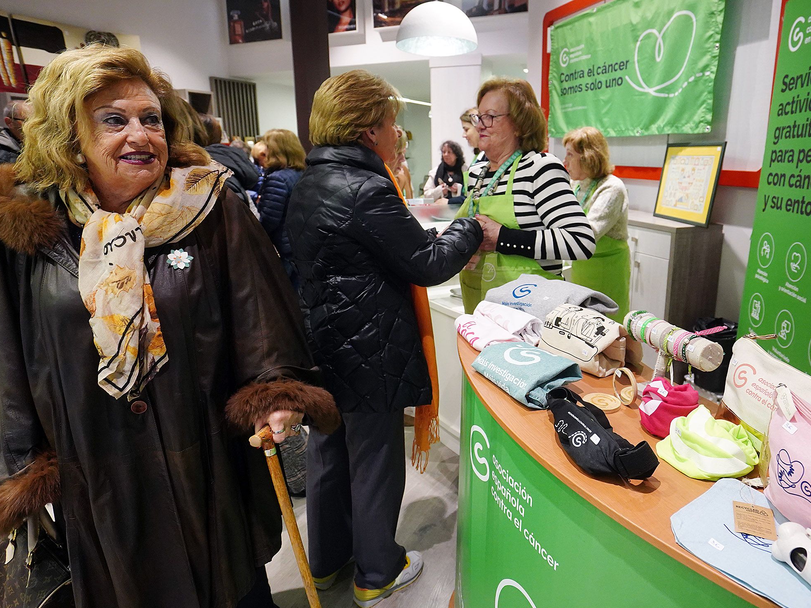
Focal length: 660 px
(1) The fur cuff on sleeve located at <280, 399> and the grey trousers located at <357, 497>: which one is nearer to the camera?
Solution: The fur cuff on sleeve, it seems.
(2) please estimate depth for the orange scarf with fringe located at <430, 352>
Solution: 161.8 cm or so.
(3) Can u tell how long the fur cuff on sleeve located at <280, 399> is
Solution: About 19.6 cm, I think.
